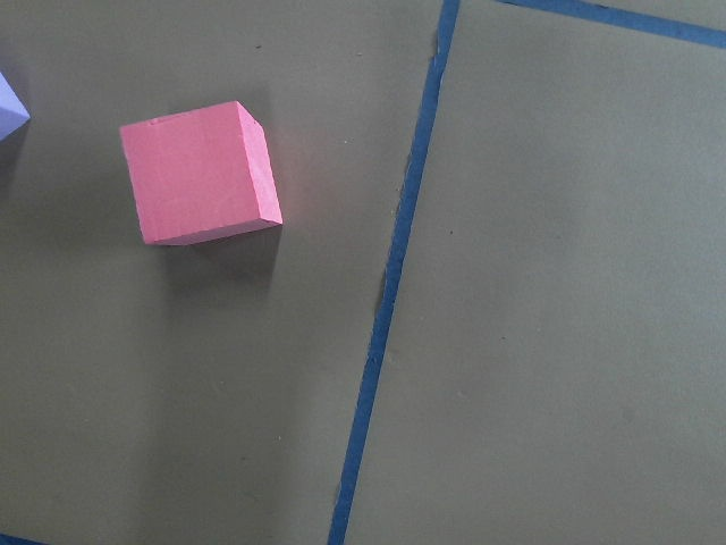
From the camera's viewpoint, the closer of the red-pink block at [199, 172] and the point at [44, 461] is the red-pink block at [199, 172].
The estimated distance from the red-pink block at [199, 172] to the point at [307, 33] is 12.0 centimeters.
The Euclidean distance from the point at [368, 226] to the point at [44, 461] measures 25.4 centimeters.
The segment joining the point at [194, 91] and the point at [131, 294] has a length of 13.2 centimeters.
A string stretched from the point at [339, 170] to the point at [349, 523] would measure 22.1 centimeters.
